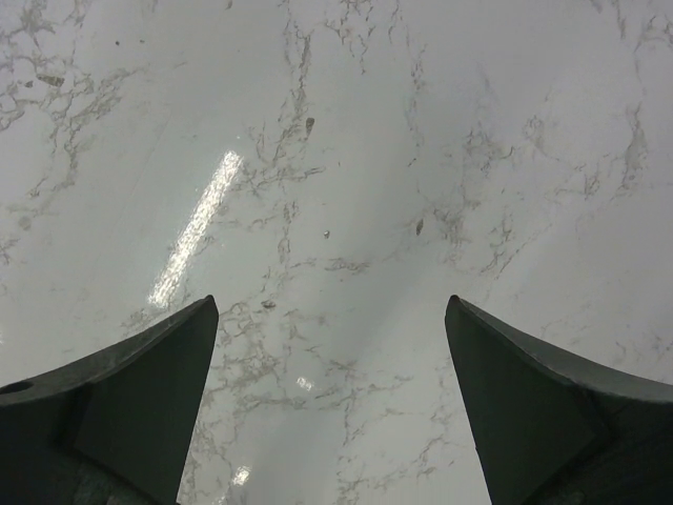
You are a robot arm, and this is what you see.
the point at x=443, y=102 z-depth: 34 cm
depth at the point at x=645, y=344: 35 cm
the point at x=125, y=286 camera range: 38 cm
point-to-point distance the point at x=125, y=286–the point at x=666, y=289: 48 cm
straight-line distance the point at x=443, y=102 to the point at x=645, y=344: 27 cm
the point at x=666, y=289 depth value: 34 cm
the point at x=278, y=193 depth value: 36 cm
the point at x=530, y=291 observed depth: 35 cm
